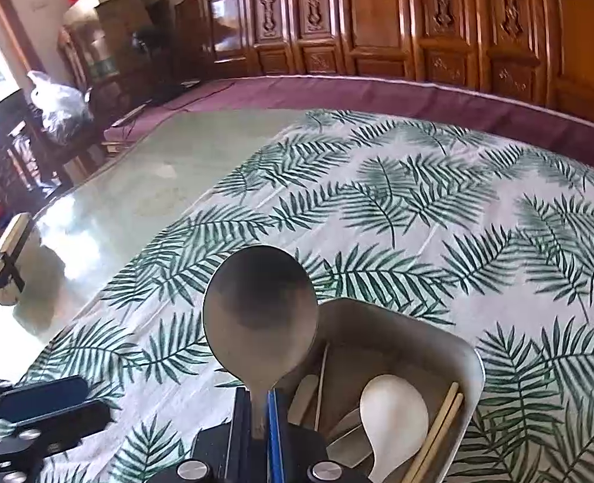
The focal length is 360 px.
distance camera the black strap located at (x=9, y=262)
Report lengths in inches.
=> 16.5 inches
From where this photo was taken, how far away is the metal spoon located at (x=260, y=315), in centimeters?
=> 13.0 centimeters
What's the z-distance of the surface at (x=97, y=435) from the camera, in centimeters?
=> 24.2 centimeters
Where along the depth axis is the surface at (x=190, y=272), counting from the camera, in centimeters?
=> 37.8 centimeters
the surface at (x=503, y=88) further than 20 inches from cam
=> yep
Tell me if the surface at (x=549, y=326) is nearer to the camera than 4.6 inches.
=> nope
